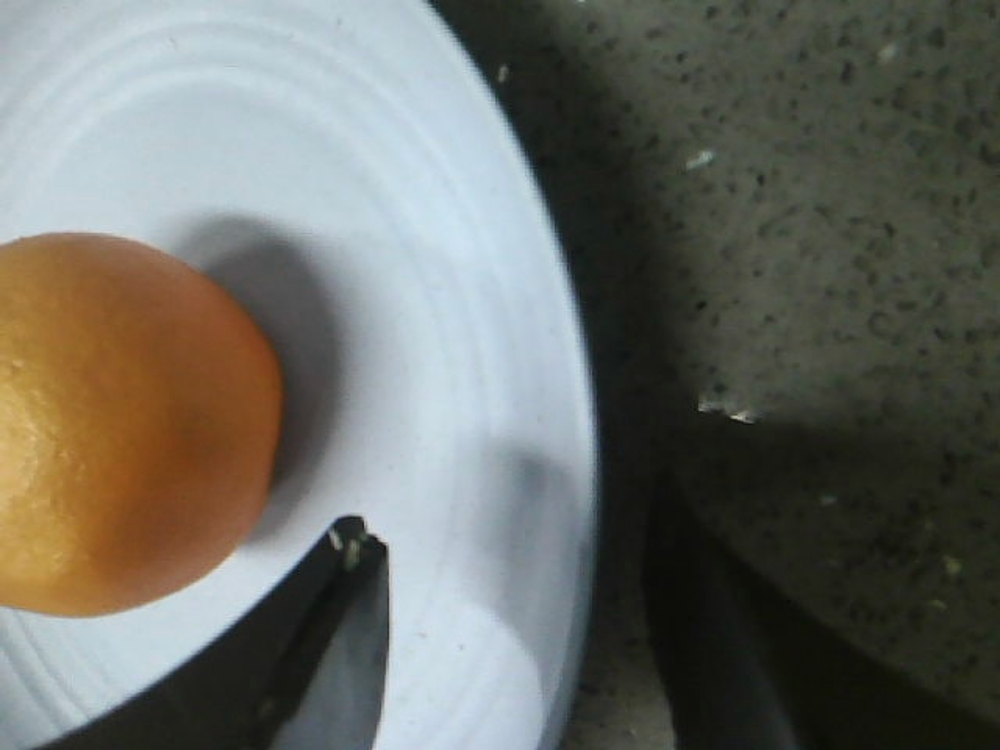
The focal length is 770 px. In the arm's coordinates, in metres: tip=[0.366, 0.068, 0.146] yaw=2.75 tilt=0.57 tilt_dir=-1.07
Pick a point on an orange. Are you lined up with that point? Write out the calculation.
Orange: pixel (141, 378)
Where the gripper would land: (542, 551)
Error right in the image ≈ -0.059 m
Error up in the image ≈ 0.030 m
Image right, in the arm's axes = (cos(yaw), sin(yaw)) = (cos(2.75), sin(2.75)) = (-0.924, 0.382)
Image up, in the arm's axes = (-sin(yaw), cos(yaw)) = (-0.382, -0.924)
Move = error right × image right + error up × image up = -0.059 × (-0.924, 0.382) + 0.030 × (-0.382, -0.924) = (0.043, -0.050) m
Goal = tip + move = (0.366, 0.068) + (0.043, -0.050) = (0.409, 0.018) m
Distance to move = √(0.043² + (-0.050)²) = 0.066 m
Lined up (within 0.02 m)? 0.066 ≥ 0.02, so no
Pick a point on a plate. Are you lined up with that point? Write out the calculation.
Plate: pixel (317, 149)
Where the gripper would land: (542, 551)
Error right in the image ≈ -0.055 m
Error up in the image ≈ 0.076 m
Image right, in the arm's axes = (cos(yaw), sin(yaw)) = (cos(2.75), sin(2.75)) = (-0.924, 0.382)
Image up, in the arm's axes = (-sin(yaw), cos(yaw)) = (-0.382, -0.924)
Move = error right × image right + error up × image up = -0.055 × (-0.924, 0.382) + 0.076 × (-0.382, -0.924) = (0.022, -0.091) m
Goal = tip + move = (0.366, 0.068) + (0.022, -0.091) = (0.388, -0.023) m
Distance to move = √(0.022² + (-0.091)²) = 0.094 m
Lined up (within 0.02 m)? 0.094 ≥ 0.02, so no
